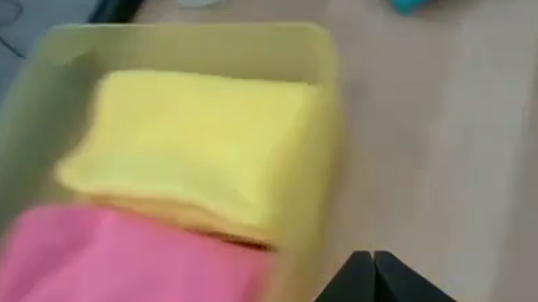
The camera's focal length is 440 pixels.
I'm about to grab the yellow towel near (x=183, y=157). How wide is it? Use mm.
84

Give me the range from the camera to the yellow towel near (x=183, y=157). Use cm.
22.9

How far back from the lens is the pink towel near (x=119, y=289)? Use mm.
210

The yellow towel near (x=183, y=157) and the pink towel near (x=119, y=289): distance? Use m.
0.072

